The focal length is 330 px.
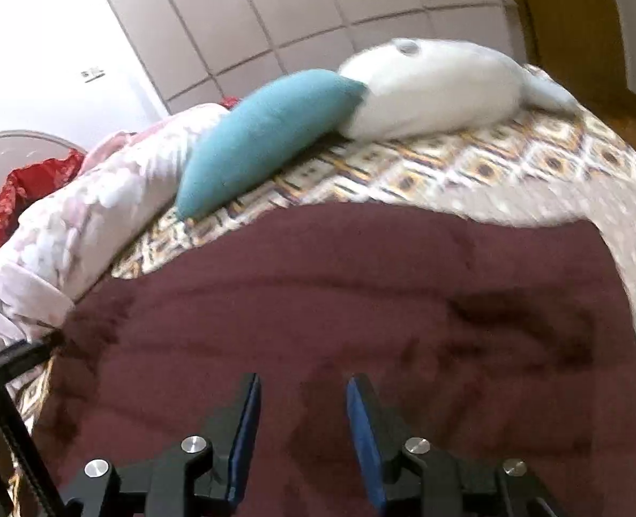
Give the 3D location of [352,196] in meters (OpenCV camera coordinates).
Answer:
(0.052, -0.095, 0.497)

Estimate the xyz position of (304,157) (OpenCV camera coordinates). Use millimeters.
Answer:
(-29, -222, 698)

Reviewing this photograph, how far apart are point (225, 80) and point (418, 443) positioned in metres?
2.104

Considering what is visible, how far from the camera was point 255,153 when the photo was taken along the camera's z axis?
585 mm

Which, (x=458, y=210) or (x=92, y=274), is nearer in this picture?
(x=458, y=210)

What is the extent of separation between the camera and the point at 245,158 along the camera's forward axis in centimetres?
58.6

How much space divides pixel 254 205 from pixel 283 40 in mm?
1456

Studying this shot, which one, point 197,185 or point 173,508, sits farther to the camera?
point 197,185

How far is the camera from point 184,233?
2.096 ft

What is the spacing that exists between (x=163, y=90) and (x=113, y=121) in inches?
18.23

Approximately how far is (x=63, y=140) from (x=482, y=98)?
1.674m

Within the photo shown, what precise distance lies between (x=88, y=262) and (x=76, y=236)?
0.213ft

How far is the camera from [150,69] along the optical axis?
1700mm

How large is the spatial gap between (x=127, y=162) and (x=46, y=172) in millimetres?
570

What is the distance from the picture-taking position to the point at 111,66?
4.821 feet

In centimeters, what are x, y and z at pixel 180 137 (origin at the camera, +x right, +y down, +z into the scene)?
(-38.9, -36.0, 84.9)

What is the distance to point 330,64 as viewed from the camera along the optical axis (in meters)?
1.596

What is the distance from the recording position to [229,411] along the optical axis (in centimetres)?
8.9

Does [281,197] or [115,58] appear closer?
[281,197]

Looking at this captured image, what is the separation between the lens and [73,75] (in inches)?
47.96

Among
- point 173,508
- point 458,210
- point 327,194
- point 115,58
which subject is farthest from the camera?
point 115,58

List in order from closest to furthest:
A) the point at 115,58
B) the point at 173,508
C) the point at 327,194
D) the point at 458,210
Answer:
the point at 173,508 < the point at 458,210 < the point at 327,194 < the point at 115,58

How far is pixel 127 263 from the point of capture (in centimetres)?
64.7
